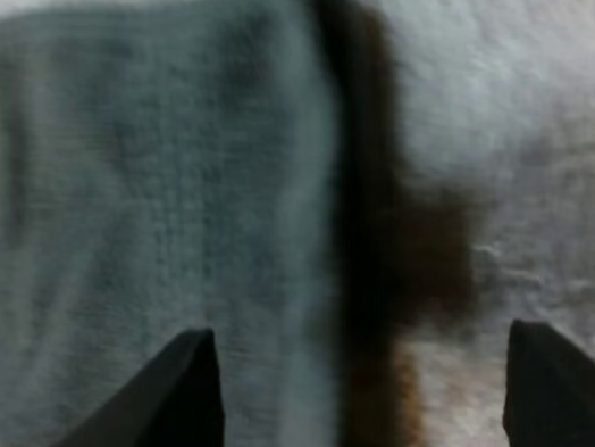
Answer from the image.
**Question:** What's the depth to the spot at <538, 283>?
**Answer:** 5.3 inches

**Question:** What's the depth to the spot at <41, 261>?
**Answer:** 7.5 inches

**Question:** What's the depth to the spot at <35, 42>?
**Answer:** 8.5 inches

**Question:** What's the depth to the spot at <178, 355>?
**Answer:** 3.4 inches

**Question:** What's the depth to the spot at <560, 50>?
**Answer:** 4.8 inches

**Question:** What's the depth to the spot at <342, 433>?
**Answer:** 6.8 inches

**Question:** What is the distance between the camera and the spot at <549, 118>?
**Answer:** 5.0 inches

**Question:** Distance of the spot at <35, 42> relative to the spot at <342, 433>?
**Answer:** 5.8 inches

